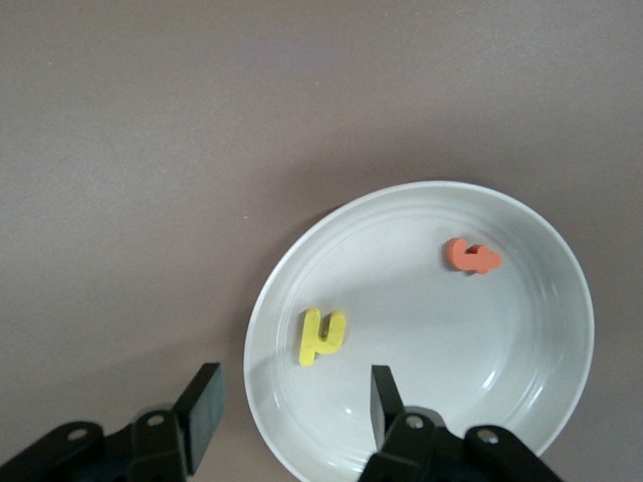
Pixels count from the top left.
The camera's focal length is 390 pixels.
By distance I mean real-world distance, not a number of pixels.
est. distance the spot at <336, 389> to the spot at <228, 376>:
0.065 m
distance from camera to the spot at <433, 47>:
0.208 m
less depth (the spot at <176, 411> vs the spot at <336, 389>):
The spot at <176, 411>
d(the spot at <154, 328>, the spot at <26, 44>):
0.160 m
